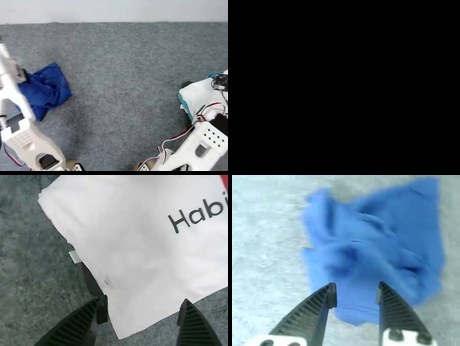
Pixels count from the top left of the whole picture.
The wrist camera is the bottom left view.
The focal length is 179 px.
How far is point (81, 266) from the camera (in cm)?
21.2
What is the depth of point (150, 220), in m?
0.166
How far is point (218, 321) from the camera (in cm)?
25.1
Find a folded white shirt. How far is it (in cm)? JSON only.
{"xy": [148, 246], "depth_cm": 16.9}
